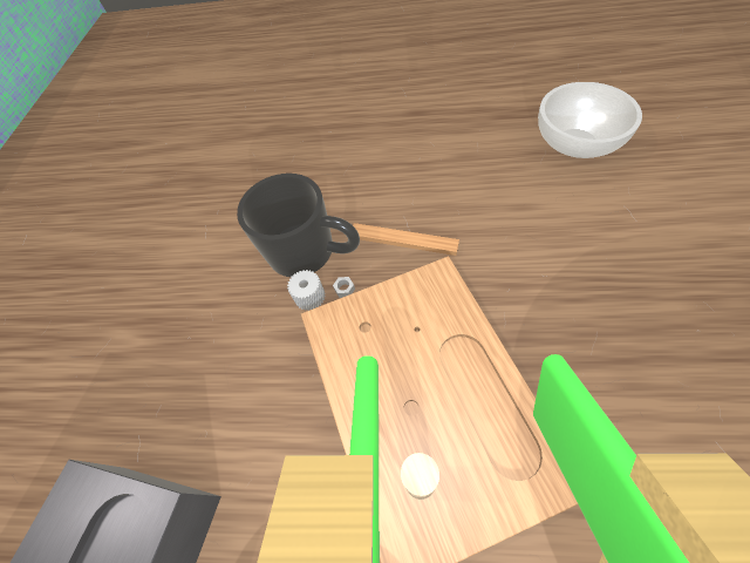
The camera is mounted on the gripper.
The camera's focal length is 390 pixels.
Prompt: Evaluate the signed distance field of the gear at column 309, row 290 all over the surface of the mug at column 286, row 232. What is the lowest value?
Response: 0.7 centimetres

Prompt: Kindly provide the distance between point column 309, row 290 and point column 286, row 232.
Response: 5.1 centimetres

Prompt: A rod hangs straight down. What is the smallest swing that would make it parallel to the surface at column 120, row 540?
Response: 90 degrees

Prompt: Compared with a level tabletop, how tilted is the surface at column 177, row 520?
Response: 90 degrees

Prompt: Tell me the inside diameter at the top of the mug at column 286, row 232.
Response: 6.3 centimetres

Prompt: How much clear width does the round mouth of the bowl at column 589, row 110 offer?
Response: 8.3 centimetres

